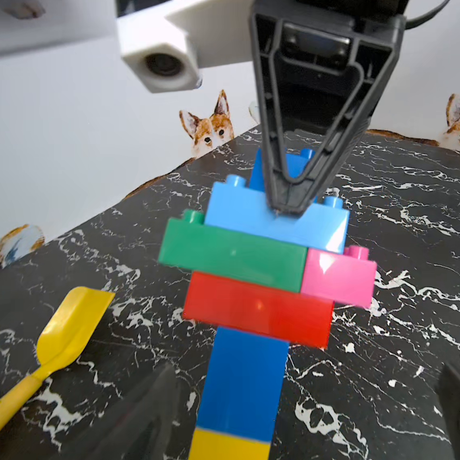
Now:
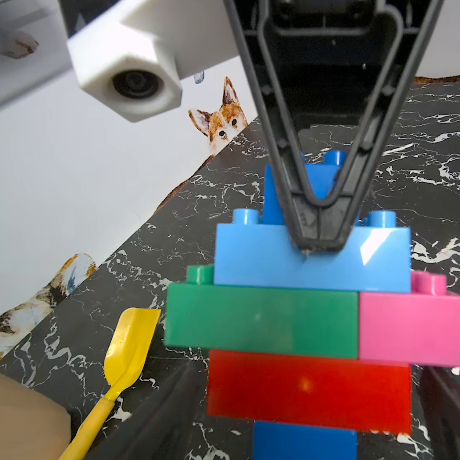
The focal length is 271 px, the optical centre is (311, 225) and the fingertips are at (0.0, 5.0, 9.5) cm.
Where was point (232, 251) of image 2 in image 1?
[223, 203]
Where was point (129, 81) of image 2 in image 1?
[159, 61]
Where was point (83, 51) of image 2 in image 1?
[128, 30]
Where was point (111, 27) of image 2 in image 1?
[155, 18]
